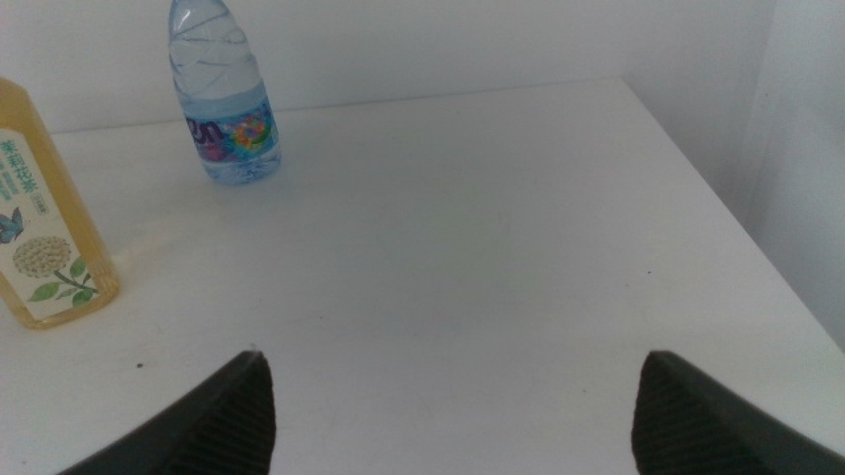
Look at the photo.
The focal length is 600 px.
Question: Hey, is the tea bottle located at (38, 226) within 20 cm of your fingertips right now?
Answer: no

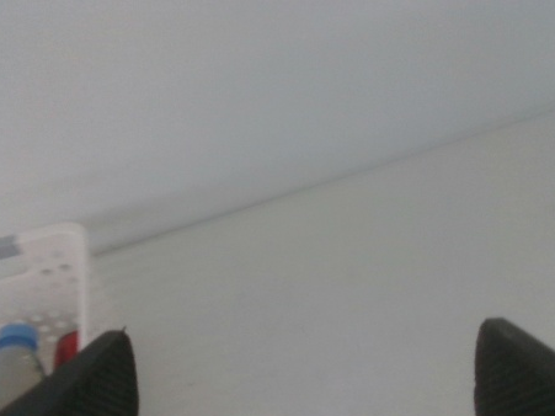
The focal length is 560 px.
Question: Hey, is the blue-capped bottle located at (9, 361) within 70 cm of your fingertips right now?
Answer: yes

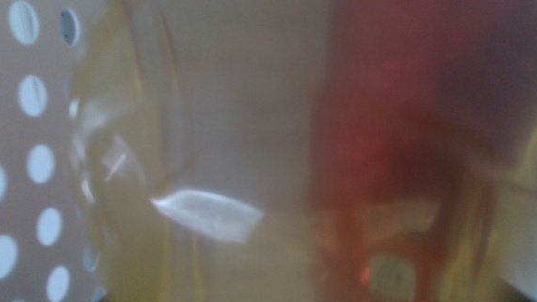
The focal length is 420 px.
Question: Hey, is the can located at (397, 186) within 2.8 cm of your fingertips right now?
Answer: no

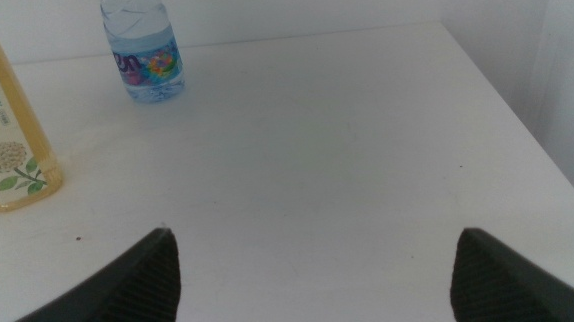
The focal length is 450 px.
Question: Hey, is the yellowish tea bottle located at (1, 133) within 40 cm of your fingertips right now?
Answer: yes

